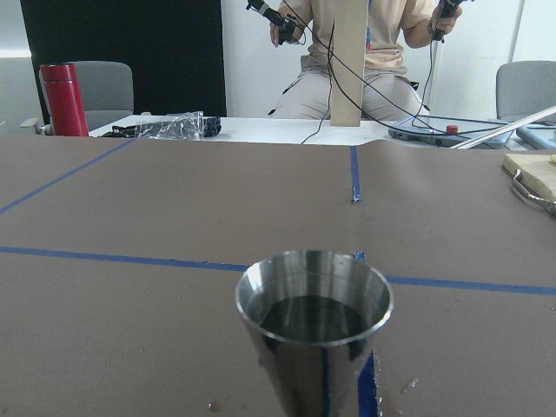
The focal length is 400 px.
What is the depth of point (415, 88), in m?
1.576
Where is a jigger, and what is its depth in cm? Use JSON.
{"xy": [314, 307], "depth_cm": 14.2}
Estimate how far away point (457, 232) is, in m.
0.404
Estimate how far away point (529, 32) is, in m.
2.255
